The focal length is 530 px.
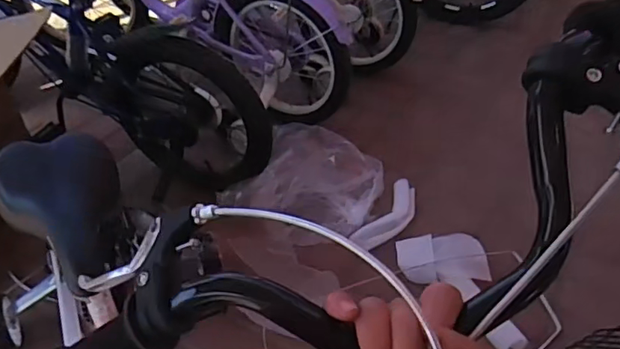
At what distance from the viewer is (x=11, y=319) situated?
36.83 inches

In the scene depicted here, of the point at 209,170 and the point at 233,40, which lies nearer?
the point at 209,170

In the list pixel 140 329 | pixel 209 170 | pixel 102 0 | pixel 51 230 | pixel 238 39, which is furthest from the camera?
pixel 102 0

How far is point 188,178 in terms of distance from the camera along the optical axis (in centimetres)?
120.0

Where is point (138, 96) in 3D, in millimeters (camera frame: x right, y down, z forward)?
(-373, -168, 1169)

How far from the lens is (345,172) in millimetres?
1300

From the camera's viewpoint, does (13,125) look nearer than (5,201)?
No

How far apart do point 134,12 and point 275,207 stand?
0.82 metres

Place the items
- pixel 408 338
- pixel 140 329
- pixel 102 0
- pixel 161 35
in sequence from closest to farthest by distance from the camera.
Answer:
pixel 408 338 < pixel 140 329 < pixel 161 35 < pixel 102 0

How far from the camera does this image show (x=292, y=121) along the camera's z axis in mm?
1418

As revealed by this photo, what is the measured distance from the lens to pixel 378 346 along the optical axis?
0.956 feet

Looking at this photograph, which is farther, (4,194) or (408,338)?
(4,194)

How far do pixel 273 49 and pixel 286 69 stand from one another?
0.209ft

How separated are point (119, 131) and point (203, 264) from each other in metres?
0.48

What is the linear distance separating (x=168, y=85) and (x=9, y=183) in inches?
22.50

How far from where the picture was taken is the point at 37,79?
4.896ft

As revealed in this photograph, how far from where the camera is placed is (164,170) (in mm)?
1195

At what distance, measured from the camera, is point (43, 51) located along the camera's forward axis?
1.20 m

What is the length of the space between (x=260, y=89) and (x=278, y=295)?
112.5 centimetres

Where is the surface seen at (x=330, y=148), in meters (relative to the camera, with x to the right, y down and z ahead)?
(0.052, -0.064, 1.349)

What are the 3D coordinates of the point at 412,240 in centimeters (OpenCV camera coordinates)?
(22.6, 14.7, 115.0)

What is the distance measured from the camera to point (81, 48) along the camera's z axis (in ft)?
3.77

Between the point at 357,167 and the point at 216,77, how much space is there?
404mm
